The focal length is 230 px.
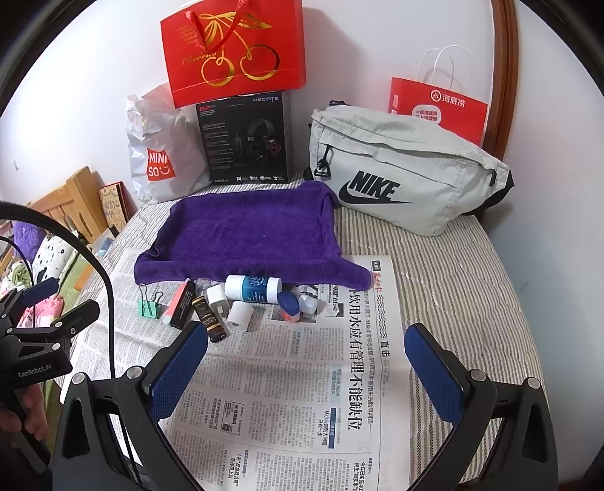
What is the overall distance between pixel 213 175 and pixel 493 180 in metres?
0.652

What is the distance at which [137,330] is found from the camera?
27.8cm

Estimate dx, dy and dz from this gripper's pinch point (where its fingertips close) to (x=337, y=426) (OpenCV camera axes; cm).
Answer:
(3.2, 14.7, 7.2)

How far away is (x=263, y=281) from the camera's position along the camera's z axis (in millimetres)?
305

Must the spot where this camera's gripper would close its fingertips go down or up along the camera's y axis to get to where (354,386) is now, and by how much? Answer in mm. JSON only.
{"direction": "down", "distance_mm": 111}

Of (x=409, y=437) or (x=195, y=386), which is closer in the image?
(x=409, y=437)

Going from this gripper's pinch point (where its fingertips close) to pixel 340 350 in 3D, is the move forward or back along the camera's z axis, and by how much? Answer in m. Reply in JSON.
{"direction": "forward", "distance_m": 0.136}

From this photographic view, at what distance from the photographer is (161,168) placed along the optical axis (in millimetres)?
445

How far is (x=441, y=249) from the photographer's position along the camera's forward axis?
0.388 m

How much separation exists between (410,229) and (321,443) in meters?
0.385

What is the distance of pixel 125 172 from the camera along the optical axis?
0.653 meters

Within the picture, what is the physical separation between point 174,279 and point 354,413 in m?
0.339

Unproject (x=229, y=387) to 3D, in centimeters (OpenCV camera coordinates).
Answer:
(-9.1, 15.4, 23.3)

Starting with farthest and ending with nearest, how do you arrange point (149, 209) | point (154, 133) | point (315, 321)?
point (149, 209) → point (154, 133) → point (315, 321)

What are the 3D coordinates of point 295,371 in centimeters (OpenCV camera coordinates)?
(-1.3, 13.3, 24.7)

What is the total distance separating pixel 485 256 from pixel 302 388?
41.7 centimetres

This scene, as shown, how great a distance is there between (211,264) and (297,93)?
0.450 meters

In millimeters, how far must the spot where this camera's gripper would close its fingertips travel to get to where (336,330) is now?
174

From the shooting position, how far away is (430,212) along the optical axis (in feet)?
1.209

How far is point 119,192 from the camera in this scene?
26.84 inches

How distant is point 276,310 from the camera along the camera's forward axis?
314mm

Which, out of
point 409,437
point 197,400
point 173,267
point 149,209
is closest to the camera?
point 409,437

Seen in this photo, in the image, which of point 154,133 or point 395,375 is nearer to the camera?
point 395,375

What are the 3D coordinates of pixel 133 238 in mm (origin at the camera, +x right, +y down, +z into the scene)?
(-422, -45, 449)

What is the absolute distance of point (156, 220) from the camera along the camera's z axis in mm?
489

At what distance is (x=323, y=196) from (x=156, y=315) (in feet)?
1.206

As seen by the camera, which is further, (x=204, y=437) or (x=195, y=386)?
(x=195, y=386)
